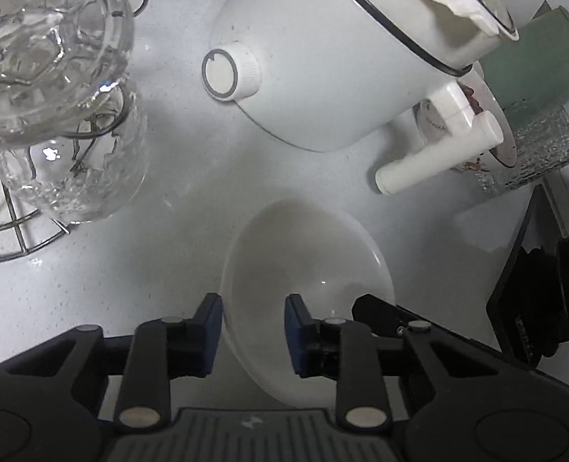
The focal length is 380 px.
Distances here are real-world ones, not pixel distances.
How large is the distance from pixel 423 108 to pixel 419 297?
21.2 cm

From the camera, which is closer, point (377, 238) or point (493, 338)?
point (377, 238)

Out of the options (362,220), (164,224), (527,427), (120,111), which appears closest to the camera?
(527,427)

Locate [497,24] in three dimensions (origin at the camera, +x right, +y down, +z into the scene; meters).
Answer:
(0.117, -0.108, 0.162)

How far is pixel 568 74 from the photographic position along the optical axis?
42.1 centimetres

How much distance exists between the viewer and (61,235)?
0.594ft

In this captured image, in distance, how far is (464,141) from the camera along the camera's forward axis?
0.24 metres

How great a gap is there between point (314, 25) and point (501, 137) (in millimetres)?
150

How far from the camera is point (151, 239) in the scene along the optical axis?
0.21 metres

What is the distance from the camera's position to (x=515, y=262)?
46.1 centimetres

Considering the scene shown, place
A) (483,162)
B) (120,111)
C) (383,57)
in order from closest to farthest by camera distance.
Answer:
(120,111) < (383,57) < (483,162)

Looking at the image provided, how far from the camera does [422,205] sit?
379 mm

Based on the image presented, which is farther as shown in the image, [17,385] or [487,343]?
[487,343]

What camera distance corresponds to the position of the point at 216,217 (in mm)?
240

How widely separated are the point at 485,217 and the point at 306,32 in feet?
1.25

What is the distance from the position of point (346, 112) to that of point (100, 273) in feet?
0.61

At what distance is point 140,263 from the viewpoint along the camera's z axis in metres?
0.20

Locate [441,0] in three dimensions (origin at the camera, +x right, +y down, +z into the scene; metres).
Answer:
(0.080, -0.112, 0.154)

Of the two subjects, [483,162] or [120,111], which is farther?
[483,162]

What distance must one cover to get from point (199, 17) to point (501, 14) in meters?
0.24

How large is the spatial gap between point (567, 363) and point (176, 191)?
0.73 meters

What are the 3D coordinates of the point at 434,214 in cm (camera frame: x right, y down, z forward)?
(15.8, -1.6, 38.6)

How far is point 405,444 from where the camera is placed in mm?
55
